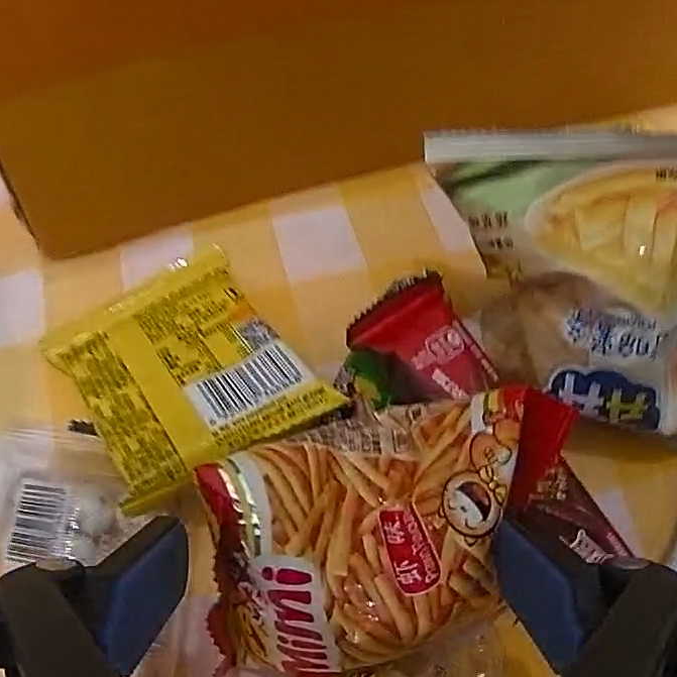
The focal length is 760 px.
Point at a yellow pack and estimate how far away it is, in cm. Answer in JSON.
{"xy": [188, 374], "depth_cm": 21.1}
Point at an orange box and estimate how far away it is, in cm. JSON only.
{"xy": [339, 11], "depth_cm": 20.7}
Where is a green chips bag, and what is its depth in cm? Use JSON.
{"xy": [622, 203], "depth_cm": 18.5}
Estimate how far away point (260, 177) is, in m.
0.258
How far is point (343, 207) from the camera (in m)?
0.270
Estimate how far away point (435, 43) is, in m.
0.231
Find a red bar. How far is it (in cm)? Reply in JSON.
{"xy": [430, 344], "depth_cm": 20.4}
